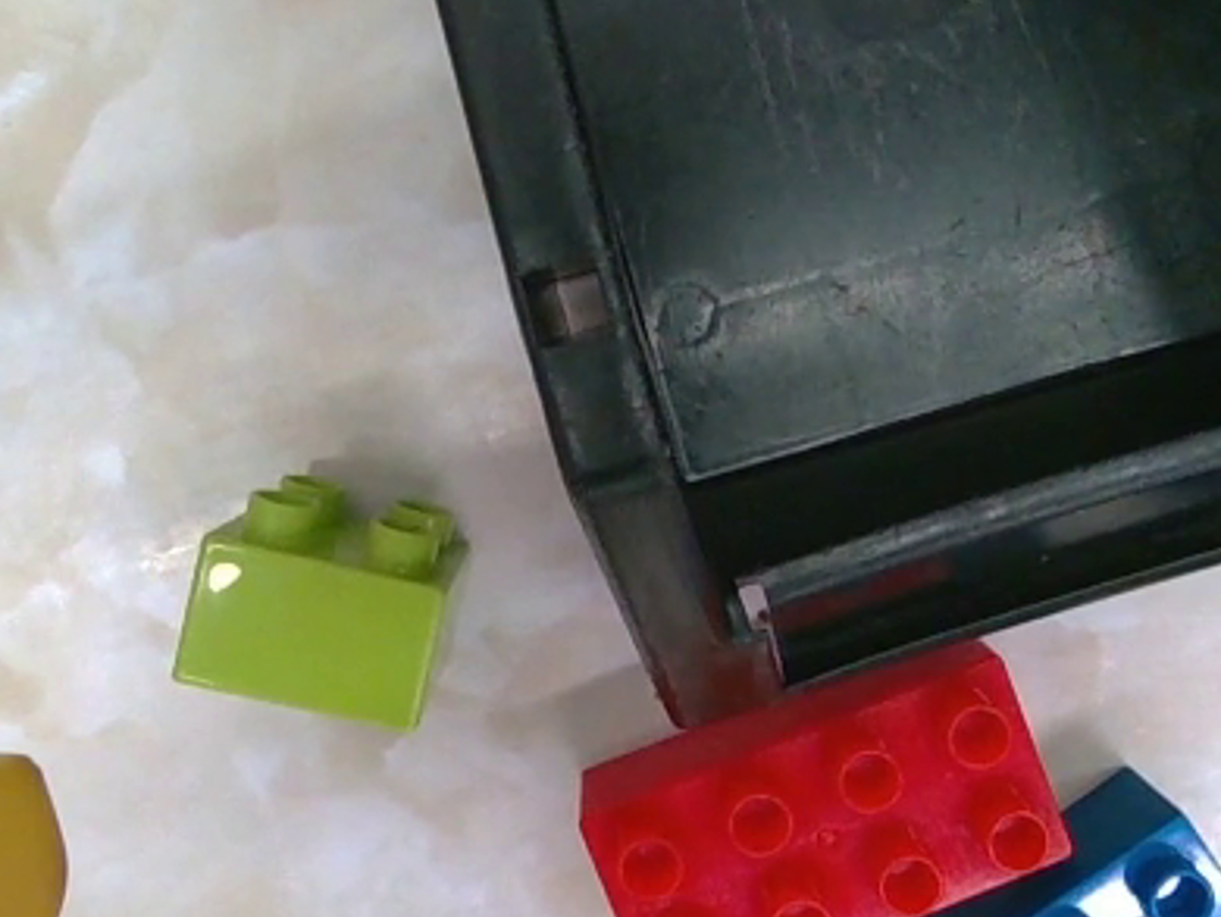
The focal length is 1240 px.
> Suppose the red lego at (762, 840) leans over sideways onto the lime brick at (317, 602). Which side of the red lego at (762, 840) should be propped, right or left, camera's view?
left
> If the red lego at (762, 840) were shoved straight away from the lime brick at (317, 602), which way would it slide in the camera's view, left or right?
right
